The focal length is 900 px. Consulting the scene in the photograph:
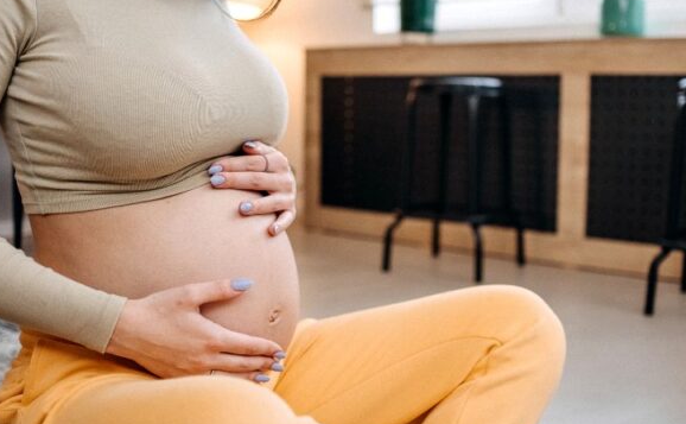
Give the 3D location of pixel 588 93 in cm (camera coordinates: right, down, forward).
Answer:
(98, -47, 352)

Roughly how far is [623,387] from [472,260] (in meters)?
1.66

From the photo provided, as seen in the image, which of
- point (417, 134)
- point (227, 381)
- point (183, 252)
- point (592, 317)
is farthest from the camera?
point (417, 134)

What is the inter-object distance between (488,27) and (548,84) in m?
0.69

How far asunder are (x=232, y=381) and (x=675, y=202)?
244 cm

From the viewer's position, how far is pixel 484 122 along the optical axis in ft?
12.7

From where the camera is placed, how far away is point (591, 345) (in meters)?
2.48

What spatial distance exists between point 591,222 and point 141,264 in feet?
9.27

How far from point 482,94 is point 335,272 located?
89 cm

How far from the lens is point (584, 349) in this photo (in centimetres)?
243

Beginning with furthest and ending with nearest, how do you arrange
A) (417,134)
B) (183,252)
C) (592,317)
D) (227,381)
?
1. (417,134)
2. (592,317)
3. (183,252)
4. (227,381)

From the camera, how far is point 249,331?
41.4 inches

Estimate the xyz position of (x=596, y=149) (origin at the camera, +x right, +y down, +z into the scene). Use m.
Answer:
(1.01, -0.25, 3.53)

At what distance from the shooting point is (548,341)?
111 cm

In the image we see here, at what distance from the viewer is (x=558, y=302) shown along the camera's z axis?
2982 millimetres

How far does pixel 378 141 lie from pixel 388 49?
446 millimetres

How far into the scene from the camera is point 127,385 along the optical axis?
0.89 metres

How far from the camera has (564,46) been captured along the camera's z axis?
3573 mm

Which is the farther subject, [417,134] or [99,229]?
[417,134]

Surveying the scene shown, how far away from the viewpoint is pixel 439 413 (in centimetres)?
107

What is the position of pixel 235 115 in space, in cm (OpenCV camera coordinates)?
(-12, -11, 103)

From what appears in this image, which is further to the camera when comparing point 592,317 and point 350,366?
point 592,317

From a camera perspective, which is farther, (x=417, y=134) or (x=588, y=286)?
(x=417, y=134)
